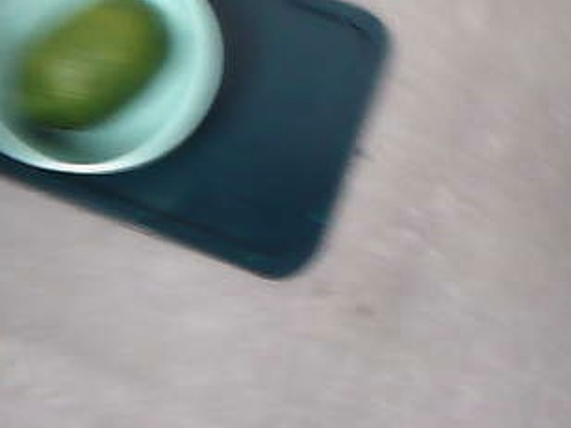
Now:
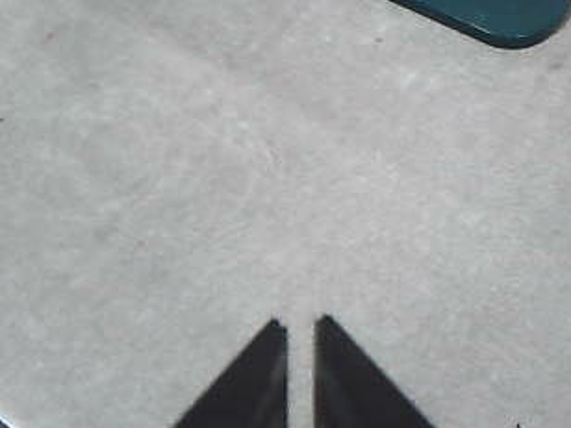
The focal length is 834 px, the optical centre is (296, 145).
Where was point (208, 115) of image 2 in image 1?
[16, 400]
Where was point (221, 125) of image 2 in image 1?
[31, 407]
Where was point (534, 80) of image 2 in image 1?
[304, 308]
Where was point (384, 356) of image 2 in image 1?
out of view
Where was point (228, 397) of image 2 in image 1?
on the gripper
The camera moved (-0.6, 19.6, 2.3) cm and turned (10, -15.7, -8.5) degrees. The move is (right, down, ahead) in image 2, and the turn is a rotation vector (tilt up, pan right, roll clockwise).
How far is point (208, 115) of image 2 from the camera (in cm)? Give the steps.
In image 1: (16, 400)
Lens distortion: small
Corrected for the turn = (16, 400) rotated by (-10, 15.7, 8.5) degrees = (199, 520)
Disparity in y = 520 - 115 = 405 px
Pixels from centre = 520 - 145 = 375 px
Depth = (focal length × move down - pixels from centre × move ahead) / disparity = (834 × 19.6 - 375 × 2.3) / 405 = (16346.4 - 862.5) / 405 = 15483.9 / 405 = 38.2 cm
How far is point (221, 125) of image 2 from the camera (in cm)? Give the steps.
In image 1: (31, 407)
Lens distortion: small
Corrected for the turn = (31, 407) rotated by (-10, 15.7, 8.5) degrees = (212, 531)
Disparity in y = 531 - 125 = 406 px
Pixels from centre = 531 - 145 = 386 px
Depth = (focal length × move down - pixels from centre × move ahead) / disparity = (834 × 19.6 - 386 × 2.3) / 406 = (16346.4 - 887.8) / 406 = 15458.6 / 406 = 38.1 cm
